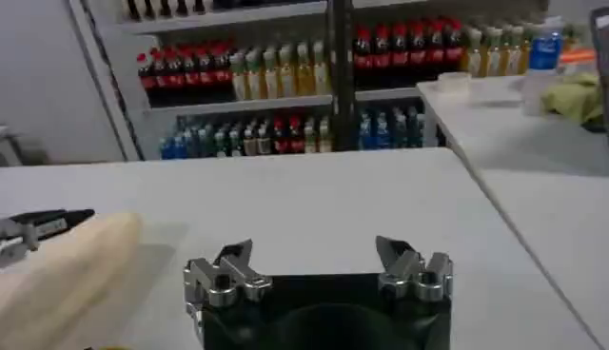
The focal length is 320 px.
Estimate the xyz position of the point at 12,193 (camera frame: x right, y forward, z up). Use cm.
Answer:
(-60.6, 64.0, -2.5)

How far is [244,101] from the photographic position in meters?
1.40

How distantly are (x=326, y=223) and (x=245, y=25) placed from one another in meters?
1.39

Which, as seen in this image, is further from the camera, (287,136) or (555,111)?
(287,136)

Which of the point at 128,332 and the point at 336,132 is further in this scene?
the point at 336,132

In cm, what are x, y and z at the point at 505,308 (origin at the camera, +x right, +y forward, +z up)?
(19.7, 31.1, -12.7)

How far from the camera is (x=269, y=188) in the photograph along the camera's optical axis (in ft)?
1.85

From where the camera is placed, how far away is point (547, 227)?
0.41m

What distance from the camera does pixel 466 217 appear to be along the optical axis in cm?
44.2

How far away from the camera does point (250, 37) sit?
5.122ft

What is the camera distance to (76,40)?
1930 mm

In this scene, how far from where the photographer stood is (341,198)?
514 mm

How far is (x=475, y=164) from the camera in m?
0.57

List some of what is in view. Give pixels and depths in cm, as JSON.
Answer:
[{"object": "garment", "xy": [66, 275], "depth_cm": 41.3}]

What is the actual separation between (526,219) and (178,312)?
457mm

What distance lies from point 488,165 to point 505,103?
1.340ft

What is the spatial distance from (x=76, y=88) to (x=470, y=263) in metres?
2.52

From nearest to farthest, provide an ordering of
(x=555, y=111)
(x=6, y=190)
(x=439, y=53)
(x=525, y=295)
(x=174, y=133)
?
(x=525, y=295) < (x=6, y=190) < (x=555, y=111) < (x=439, y=53) < (x=174, y=133)
